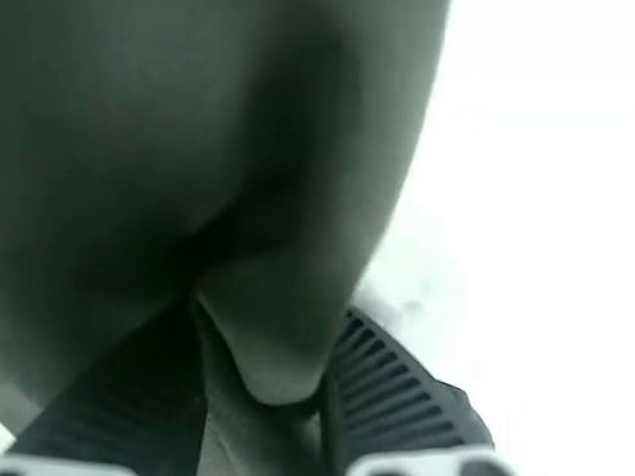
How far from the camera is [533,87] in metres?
0.106

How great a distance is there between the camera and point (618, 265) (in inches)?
5.04

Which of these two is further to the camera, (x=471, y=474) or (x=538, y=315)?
(x=538, y=315)

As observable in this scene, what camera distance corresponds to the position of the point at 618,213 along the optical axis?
0.120 meters

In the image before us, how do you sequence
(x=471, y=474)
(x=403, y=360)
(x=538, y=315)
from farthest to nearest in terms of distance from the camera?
(x=538, y=315) → (x=403, y=360) → (x=471, y=474)

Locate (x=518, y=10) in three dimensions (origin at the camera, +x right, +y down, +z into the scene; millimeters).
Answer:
(34, -38, 98)

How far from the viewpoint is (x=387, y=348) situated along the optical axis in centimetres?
10.8

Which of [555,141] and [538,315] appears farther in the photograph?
[538,315]

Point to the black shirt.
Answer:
[125, 99]

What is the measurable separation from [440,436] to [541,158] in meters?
0.058

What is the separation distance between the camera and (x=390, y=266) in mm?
133

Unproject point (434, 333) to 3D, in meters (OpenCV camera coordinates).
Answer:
(0.029, 0.023, 0.145)

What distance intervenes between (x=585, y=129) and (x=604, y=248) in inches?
1.16

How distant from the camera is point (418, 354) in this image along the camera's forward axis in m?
0.150

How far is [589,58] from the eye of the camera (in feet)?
0.334

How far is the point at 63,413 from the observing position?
3.44 inches

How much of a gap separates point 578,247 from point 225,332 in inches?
3.00

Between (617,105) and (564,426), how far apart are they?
0.095 m
